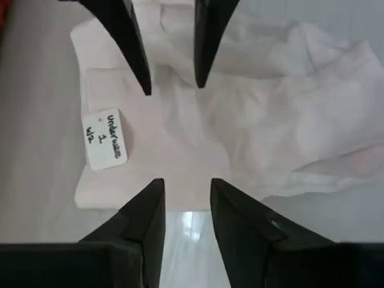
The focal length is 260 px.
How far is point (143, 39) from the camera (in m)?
0.25
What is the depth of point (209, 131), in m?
0.20
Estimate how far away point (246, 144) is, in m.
0.19
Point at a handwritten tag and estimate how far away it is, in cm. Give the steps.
Pixel: (105, 139)
Endpoints: (99, 111), (108, 167)
Size in the image = √((108 − 99)² + (167 − 111)²) = 57 px
True size ≈ 4.8 cm
Depth = focal length × true size / size in the image = 260 × 4.8 / 57 = 21.9 cm
